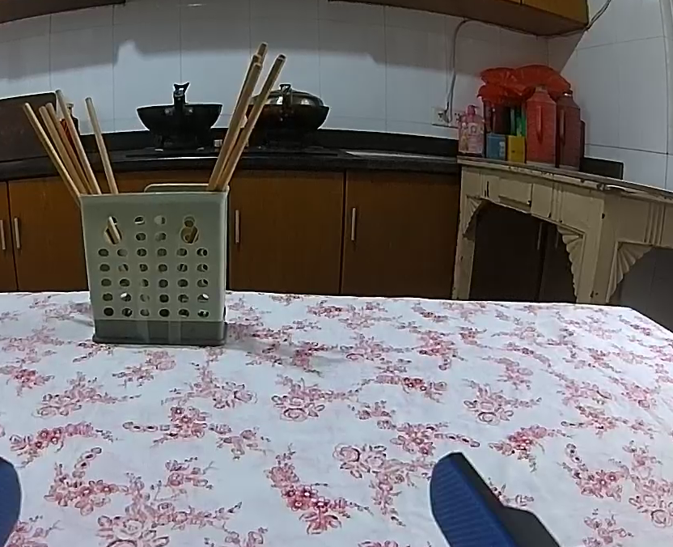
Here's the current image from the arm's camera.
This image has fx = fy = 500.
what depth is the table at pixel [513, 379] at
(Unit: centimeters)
43.5 cm.
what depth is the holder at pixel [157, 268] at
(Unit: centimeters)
42.8 cm.
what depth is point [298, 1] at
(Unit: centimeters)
198.9 cm.
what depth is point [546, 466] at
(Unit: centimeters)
30.5 cm.
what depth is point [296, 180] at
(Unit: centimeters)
161.5 cm.
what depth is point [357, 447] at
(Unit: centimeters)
31.4 cm.
